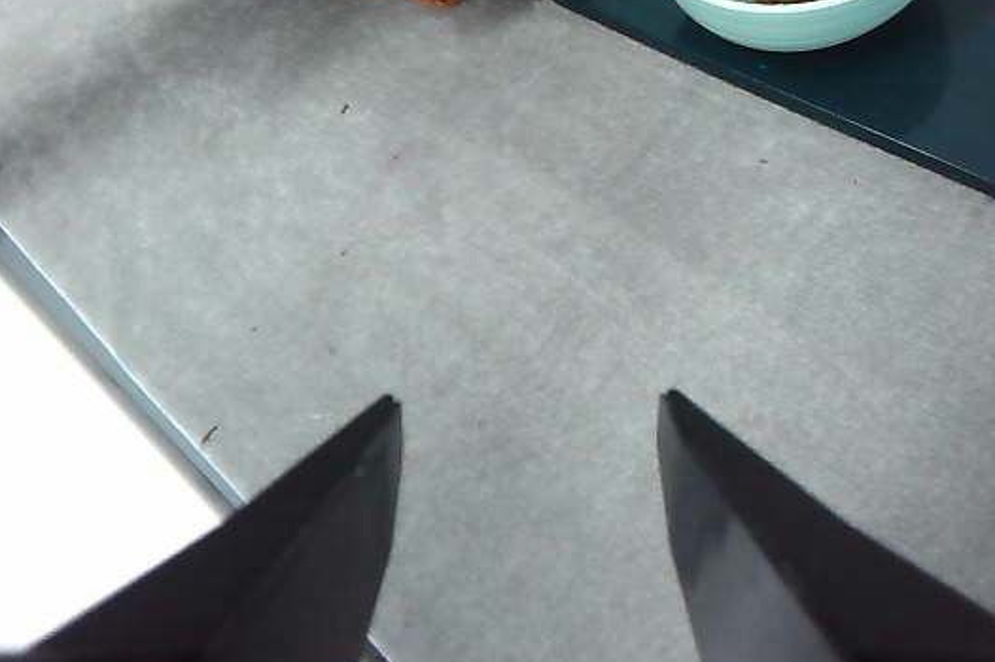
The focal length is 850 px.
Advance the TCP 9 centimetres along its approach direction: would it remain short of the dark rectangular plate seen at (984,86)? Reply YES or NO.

YES.

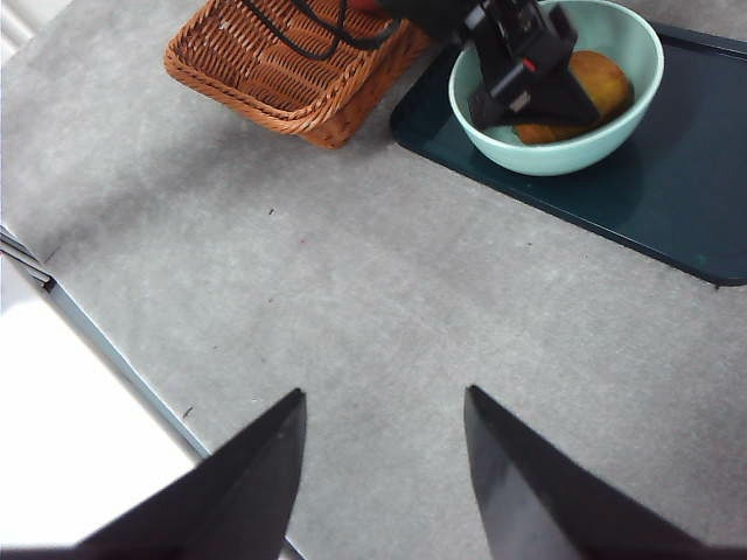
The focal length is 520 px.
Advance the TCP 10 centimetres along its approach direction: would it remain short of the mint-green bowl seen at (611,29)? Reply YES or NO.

YES.

